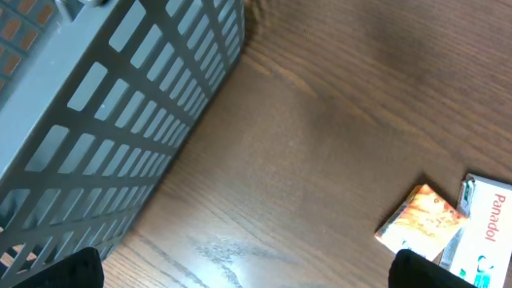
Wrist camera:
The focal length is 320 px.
Input: For the next grasp on the Panadol box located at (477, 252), shift left or shift right?
Output: right
